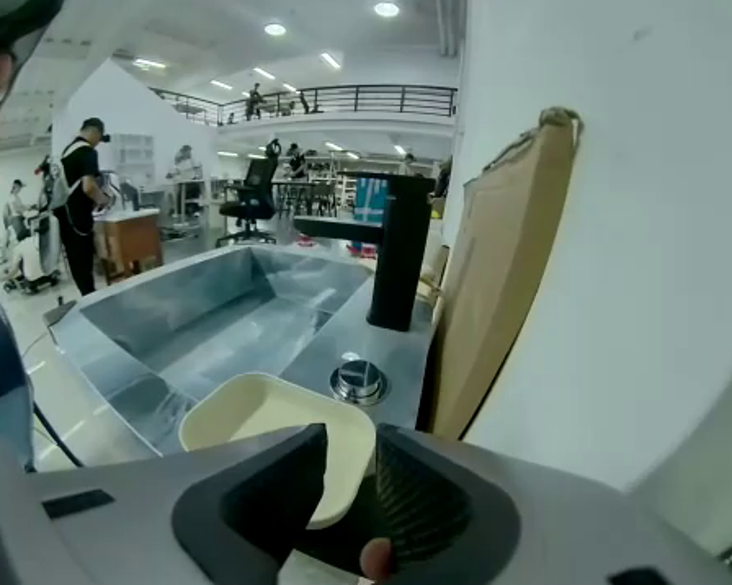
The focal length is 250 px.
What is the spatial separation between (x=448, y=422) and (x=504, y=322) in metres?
0.09

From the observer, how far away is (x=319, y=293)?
0.56m

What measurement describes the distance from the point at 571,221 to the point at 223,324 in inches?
21.85

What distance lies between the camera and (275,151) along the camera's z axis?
2.31m

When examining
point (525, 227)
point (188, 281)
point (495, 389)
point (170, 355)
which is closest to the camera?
point (525, 227)

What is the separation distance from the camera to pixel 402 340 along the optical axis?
285 millimetres

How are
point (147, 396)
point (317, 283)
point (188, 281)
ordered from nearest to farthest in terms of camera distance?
point (147, 396) → point (188, 281) → point (317, 283)

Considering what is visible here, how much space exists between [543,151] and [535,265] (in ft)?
0.17

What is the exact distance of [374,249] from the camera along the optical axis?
1106 mm

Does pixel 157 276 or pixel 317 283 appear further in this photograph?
pixel 317 283

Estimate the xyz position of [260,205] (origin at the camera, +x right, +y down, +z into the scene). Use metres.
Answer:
(-1.101, -0.932, 2.366)

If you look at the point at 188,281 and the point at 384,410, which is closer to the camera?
the point at 384,410

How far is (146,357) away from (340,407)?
0.42m

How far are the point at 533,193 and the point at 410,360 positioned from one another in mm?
197

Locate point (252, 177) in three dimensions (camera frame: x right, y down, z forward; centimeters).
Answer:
(-124.6, -129.6, 241.5)

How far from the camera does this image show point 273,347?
1.428ft

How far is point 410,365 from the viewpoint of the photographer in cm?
24.7

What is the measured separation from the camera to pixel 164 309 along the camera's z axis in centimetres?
37.7

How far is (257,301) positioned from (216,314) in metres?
0.11

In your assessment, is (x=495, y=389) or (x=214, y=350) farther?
(x=214, y=350)

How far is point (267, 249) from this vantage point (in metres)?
0.58

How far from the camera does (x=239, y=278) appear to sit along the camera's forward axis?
1.887 ft

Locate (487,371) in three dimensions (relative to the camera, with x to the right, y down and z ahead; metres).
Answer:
(0.073, 0.047, 0.135)
